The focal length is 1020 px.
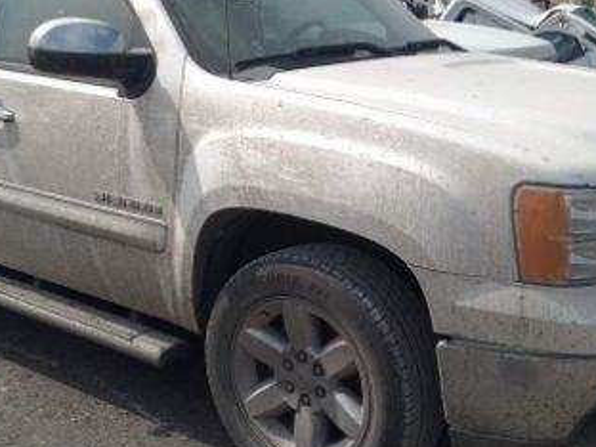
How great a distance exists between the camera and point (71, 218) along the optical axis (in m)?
3.84

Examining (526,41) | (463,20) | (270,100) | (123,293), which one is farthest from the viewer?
(463,20)

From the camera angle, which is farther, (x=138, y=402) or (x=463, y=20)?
(x=463, y=20)

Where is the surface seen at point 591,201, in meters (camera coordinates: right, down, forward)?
(0.78, -0.06, 2.78)

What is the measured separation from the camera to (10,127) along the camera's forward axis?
3.96m

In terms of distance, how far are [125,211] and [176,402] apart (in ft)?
3.13

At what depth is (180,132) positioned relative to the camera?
347 cm

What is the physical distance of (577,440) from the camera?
2935mm

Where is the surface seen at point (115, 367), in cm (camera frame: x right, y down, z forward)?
(-82, 64, 452)

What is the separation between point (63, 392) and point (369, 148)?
1.94 metres

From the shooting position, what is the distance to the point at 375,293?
10.0 ft

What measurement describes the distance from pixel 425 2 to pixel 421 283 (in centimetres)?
1418

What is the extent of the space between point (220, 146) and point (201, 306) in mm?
637

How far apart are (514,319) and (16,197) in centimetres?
212

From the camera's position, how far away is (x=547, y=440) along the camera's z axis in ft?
9.51

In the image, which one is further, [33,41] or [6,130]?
[6,130]

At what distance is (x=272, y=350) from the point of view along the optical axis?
337cm

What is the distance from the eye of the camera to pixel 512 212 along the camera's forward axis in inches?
110

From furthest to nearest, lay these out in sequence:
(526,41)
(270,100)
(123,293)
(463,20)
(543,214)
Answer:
1. (463,20)
2. (526,41)
3. (123,293)
4. (270,100)
5. (543,214)

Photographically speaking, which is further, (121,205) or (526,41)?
(526,41)

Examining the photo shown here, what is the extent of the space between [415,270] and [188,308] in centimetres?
103

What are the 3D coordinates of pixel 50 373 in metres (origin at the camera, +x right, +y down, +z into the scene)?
(-1.09, 0.66, 4.43)

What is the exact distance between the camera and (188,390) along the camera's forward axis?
431 cm
